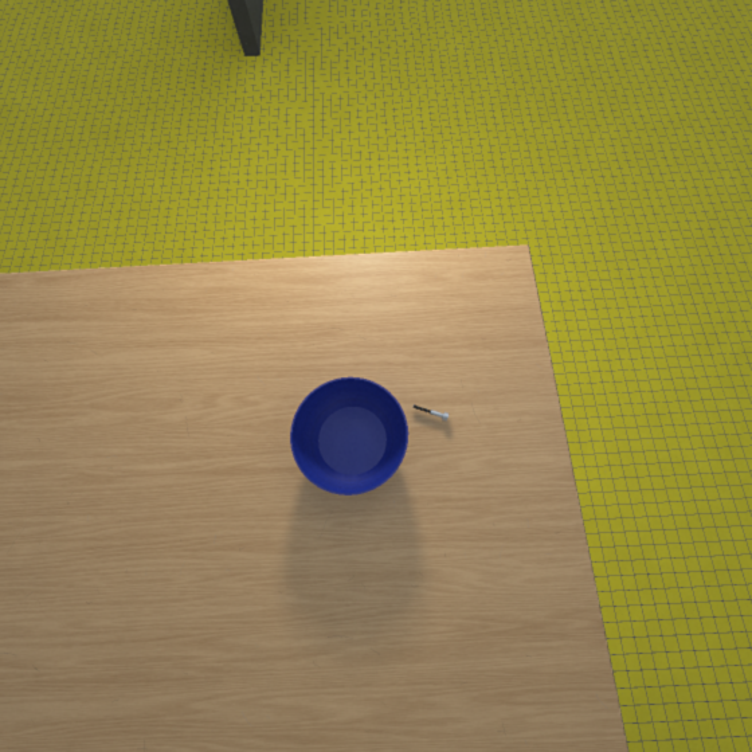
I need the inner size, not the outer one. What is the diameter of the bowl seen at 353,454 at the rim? about 12.1cm
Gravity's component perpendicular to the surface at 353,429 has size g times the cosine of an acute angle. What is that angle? about 0°
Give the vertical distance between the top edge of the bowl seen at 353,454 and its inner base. about 4.4cm
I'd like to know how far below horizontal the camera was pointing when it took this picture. about 72°
